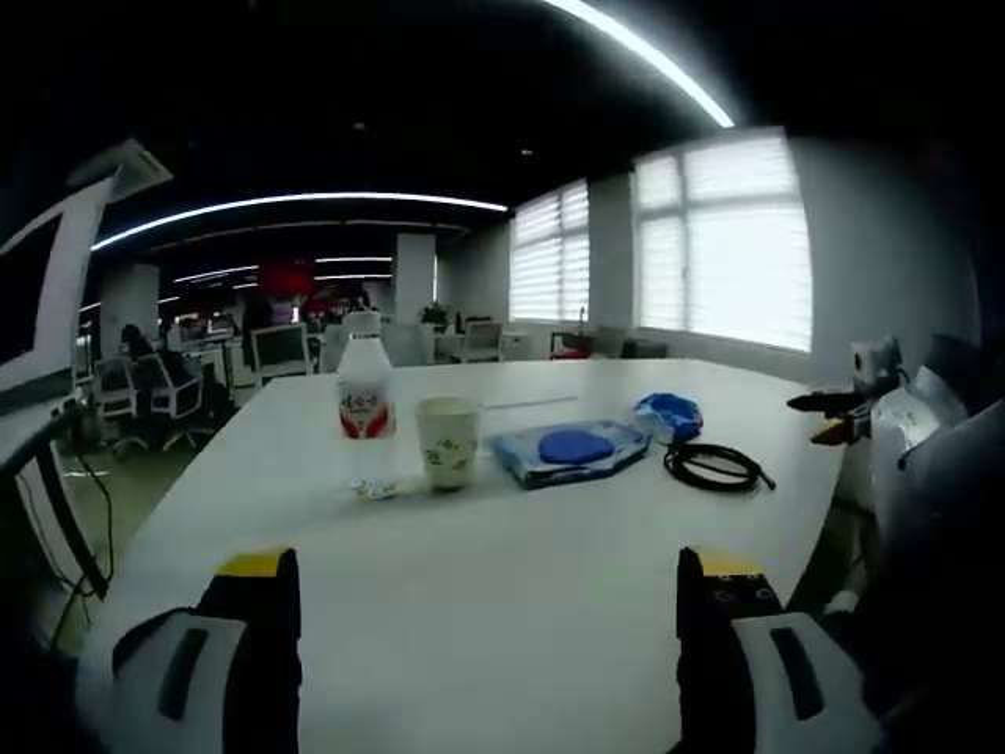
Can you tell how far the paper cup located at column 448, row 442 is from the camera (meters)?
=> 0.309
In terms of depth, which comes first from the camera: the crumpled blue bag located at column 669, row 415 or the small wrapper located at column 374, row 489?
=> small wrapper
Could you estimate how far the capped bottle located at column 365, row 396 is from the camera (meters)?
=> 0.276
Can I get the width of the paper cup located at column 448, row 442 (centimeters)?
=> 5.5
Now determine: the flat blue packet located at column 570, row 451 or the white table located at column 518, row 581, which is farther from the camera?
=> flat blue packet
